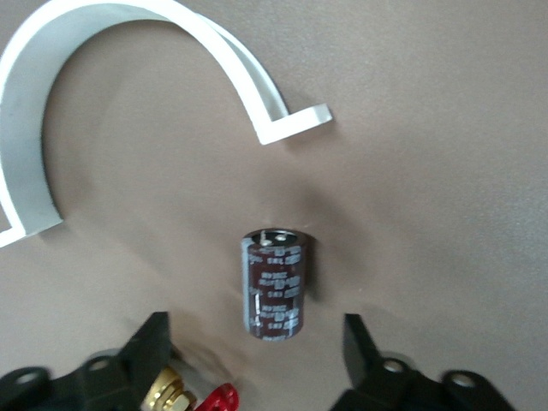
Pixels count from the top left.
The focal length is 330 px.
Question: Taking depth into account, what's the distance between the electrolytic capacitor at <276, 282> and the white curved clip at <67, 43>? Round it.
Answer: 16 centimeters.

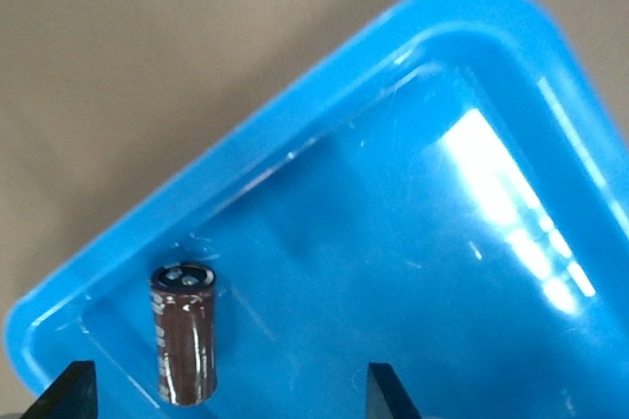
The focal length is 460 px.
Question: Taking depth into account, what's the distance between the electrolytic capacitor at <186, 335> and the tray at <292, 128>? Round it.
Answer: 10 centimeters.

